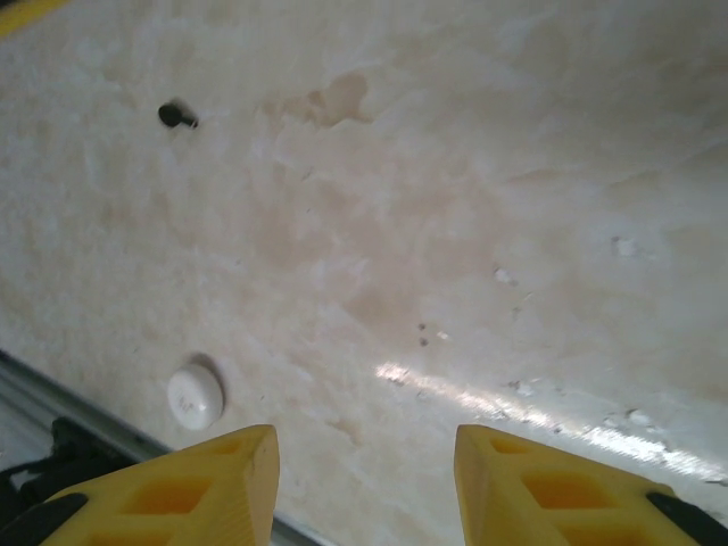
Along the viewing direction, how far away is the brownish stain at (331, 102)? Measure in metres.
The range from the camera to the brownish stain at (331, 102) is 0.247 m.
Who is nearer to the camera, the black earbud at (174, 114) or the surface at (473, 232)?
Out of the black earbud at (174, 114) and the surface at (473, 232), closest to the camera is the surface at (473, 232).
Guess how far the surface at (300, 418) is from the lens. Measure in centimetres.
The surface at (300, 418) sits 29.4 cm from the camera.
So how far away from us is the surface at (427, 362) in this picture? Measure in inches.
The camera is separated from the surface at (427, 362) by 9.4 in.
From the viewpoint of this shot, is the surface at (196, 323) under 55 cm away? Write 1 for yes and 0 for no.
1
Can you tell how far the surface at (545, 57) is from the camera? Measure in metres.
The surface at (545, 57) lies at roughly 0.187 m from the camera.
